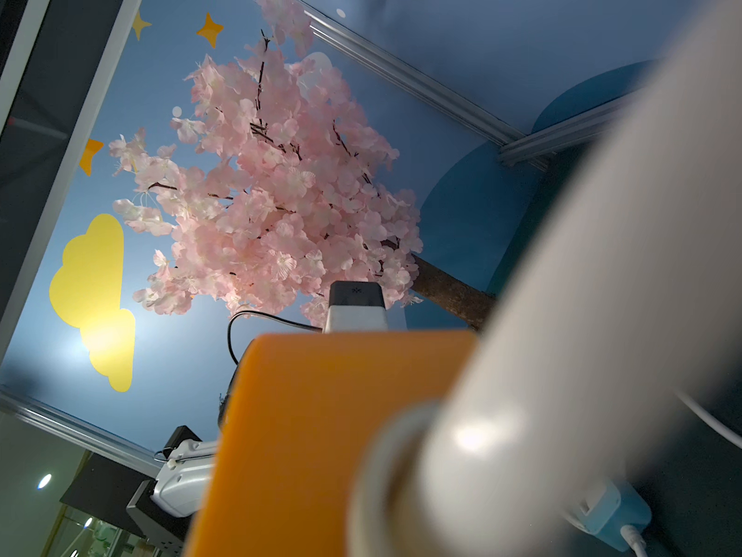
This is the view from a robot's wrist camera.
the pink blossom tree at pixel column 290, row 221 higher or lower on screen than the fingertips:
Higher
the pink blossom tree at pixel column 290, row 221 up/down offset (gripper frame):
Down: 5.3 cm
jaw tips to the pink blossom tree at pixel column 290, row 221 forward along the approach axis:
33.5 cm
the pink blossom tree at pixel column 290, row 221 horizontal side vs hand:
Left
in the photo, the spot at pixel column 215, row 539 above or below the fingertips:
Below
